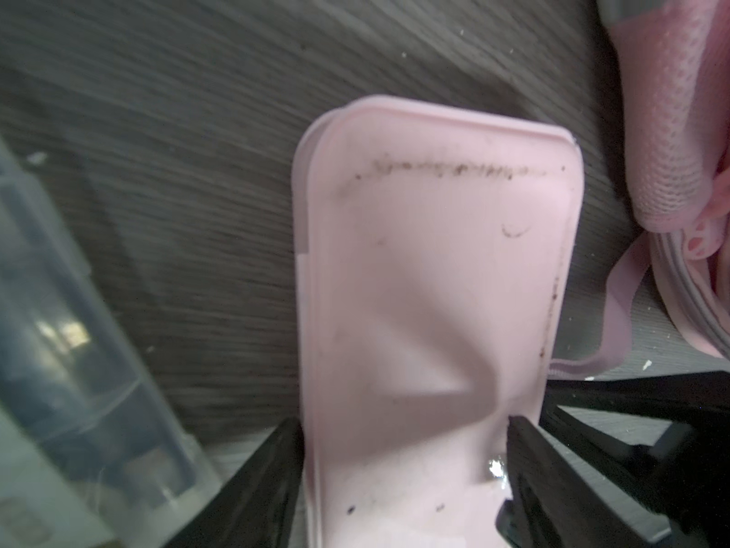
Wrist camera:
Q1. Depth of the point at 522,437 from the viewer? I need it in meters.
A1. 0.081 m.

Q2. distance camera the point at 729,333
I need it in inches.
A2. 5.9 in.

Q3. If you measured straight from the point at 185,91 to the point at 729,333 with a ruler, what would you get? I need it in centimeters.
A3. 26.6 cm.

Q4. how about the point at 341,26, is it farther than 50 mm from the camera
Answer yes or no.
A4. Yes.

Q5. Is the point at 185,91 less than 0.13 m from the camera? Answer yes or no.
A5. Yes.

